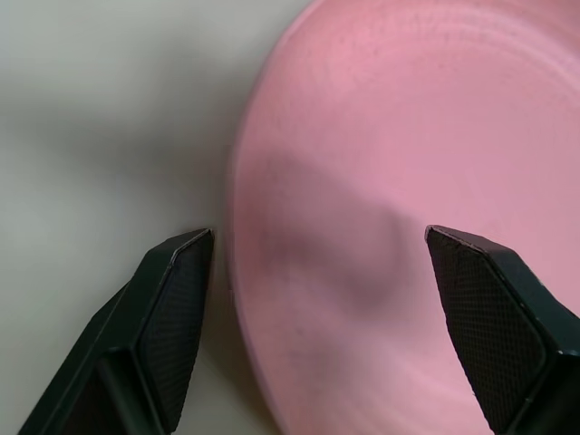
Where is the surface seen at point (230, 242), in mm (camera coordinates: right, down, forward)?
(-15, 7, 98)

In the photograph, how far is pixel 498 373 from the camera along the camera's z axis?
68 mm

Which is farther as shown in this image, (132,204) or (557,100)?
(557,100)

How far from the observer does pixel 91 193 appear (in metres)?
0.098

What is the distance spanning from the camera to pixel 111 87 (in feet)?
0.355

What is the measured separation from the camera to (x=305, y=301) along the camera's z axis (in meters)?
0.102

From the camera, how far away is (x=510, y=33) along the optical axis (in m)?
0.146

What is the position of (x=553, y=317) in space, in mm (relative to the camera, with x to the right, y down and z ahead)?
(46, 17, 60)

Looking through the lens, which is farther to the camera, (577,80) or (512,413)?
(577,80)

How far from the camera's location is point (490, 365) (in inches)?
2.77

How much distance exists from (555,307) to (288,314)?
0.061 m

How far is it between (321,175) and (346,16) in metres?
0.054

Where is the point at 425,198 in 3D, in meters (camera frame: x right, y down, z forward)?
(0.048, -0.006, 0.123)

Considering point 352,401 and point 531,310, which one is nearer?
point 531,310

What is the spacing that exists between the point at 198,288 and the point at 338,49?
86 millimetres

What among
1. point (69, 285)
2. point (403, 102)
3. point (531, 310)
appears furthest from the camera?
point (403, 102)

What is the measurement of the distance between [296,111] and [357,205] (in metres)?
0.034

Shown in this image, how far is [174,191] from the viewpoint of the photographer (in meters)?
0.104

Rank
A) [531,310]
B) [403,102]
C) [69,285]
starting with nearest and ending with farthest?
1. [531,310]
2. [69,285]
3. [403,102]

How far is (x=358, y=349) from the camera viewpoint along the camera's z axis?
10.7 cm

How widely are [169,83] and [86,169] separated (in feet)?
0.124

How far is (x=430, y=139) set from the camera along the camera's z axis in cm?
12.9

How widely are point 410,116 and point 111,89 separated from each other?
0.327ft
